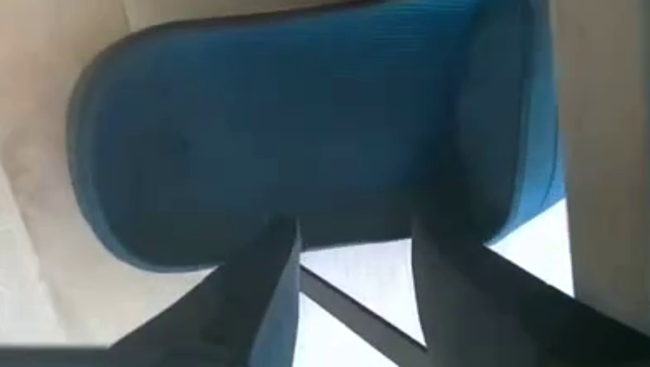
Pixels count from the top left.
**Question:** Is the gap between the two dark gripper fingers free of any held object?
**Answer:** Yes, the gripper fingers are not holding anything.

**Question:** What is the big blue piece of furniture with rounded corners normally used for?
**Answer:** Sitting on

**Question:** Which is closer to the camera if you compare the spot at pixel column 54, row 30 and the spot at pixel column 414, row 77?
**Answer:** the spot at pixel column 54, row 30

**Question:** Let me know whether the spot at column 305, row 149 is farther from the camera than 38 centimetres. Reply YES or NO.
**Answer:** NO

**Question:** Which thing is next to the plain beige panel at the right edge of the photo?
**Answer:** The blue chair is next to the beige panel.

